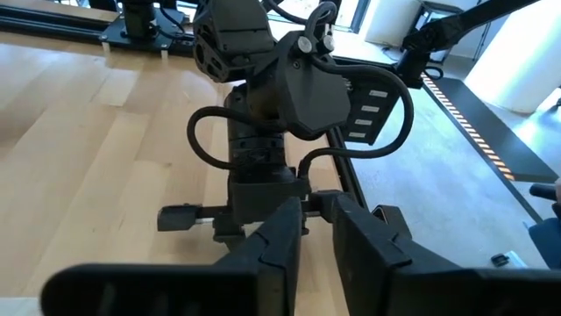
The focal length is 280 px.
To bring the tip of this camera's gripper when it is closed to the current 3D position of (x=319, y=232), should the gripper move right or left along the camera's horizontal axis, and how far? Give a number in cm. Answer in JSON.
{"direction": "right", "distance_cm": 3.5}

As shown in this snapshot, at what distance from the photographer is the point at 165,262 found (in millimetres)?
287

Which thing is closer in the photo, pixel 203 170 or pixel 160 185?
pixel 160 185

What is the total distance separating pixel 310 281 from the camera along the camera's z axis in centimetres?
30.4

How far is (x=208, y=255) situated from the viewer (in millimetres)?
301

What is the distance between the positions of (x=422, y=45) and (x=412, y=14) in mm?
3014

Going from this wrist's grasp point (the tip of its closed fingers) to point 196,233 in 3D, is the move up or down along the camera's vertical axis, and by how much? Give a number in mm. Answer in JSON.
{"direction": "down", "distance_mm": 62}

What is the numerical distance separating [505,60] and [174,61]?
10.173 ft

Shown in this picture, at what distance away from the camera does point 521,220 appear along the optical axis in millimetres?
1611

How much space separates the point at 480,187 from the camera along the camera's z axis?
1.758m

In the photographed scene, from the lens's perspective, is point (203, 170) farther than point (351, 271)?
Yes

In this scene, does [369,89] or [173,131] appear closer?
[173,131]

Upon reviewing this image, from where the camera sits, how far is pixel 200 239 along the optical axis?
1.026ft

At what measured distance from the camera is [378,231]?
75 millimetres

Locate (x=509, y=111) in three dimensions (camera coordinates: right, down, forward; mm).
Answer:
(2162, -476, 2680)

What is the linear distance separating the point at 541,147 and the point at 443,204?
4.708 ft

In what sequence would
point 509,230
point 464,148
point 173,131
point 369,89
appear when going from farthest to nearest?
1. point 464,148
2. point 509,230
3. point 369,89
4. point 173,131

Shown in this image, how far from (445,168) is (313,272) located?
1833 mm

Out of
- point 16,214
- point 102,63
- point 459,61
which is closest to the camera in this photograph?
point 16,214

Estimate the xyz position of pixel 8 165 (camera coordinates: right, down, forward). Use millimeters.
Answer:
(-320, 5, 328)

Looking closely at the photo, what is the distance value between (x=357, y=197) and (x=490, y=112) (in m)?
2.849

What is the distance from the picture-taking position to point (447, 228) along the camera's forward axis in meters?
1.454

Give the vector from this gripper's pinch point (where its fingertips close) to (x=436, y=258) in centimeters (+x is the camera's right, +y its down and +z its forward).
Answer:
(2.4, 0.3, -4.6)

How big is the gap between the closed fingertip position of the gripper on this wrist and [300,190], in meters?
0.124

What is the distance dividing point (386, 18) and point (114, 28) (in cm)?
322.6

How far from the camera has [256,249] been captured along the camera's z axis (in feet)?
0.215

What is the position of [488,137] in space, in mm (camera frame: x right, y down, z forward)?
(1628, -187, 2227)
